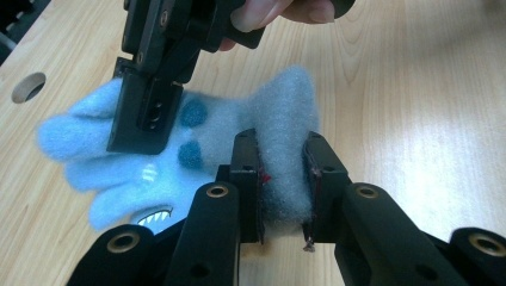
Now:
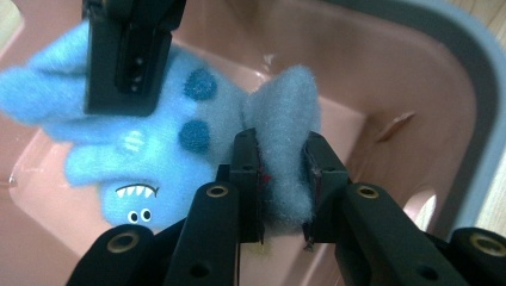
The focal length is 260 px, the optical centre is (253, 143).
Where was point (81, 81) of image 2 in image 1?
moved
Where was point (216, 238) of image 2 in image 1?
on the gripper
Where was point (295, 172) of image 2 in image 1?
moved
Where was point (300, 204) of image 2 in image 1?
moved
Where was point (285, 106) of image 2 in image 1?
moved
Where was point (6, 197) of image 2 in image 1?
out of view
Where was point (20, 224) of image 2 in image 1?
out of view
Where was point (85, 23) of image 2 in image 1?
moved
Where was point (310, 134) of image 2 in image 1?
on the gripper
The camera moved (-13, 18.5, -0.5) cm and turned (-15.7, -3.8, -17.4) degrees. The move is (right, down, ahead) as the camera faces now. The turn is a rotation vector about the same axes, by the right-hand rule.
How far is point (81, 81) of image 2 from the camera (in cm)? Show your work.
In image 1: it moved, so can't triangulate
Depth by eye ~ 9.3 cm
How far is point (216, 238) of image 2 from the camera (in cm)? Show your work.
In image 1: it moves with the camera, so can't triangulate
Depth by eye ~ 5.4 cm
